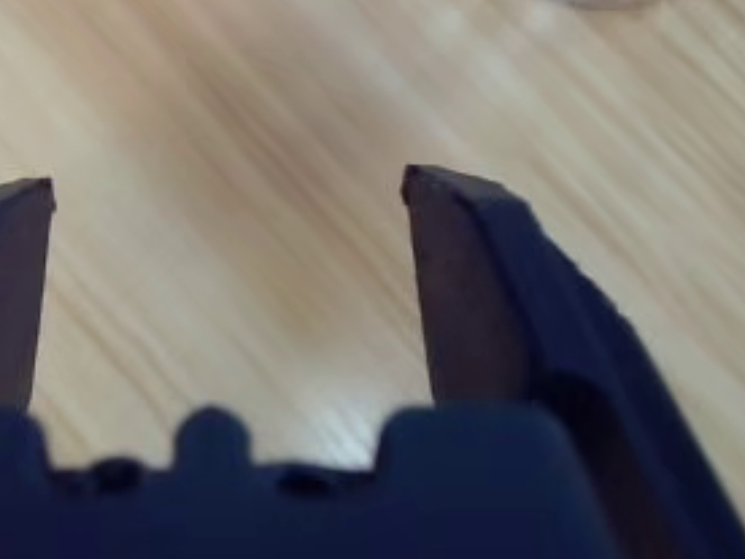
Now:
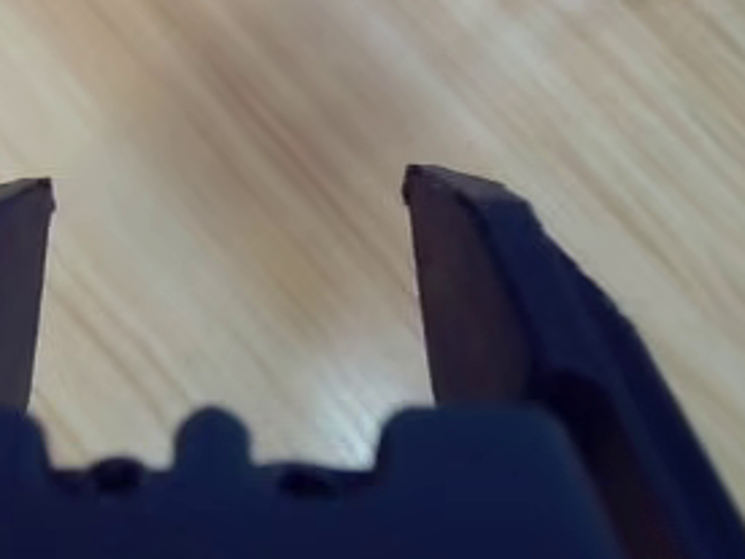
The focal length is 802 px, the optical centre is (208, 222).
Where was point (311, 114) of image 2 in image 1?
[299, 128]
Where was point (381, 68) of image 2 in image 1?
[365, 85]
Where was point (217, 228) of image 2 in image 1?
[211, 235]
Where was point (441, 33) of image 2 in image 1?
[420, 53]
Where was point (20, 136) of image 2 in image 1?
[24, 145]
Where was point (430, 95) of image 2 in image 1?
[410, 110]
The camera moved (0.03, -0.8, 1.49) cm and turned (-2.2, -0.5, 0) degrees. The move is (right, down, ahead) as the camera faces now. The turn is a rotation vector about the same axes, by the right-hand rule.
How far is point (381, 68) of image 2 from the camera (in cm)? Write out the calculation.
Match in image 1: (365, 85)
Lens distortion: small
With the camera's turn undone = (365, 85) rotated by (2.2, 0.5, 0) degrees = (373, 53)
Shift in y = 53 - 68 = -15 px
Pixels from centre = 53 - 222 = -169 px
Depth = (focal length · move down - pixels from centre · move ahead) / shift = (802 · (-0.8) - (-169) · 1.49) / (-15) = (-641.6 - (-251.81)) / (-15) = -389.79 / (-15) = 26.0 cm
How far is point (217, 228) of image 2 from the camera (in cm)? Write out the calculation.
Match in image 1: (211, 235)
Lens distortion: small
With the camera's turn undone = (211, 235) rotated by (2.2, 0.5, 0) degrees = (218, 204)
Shift in y = 204 - 228 = -24 px
Pixels from centre = 204 - 222 = -18 px
Depth = (focal length · move down - pixels from centre · move ahead) / shift = (802 · (-0.8) - (-18) · 1.49) / (-24) = (-641.6 - (-26.82)) / (-24) = -614.78 / (-24) = 25.6 cm
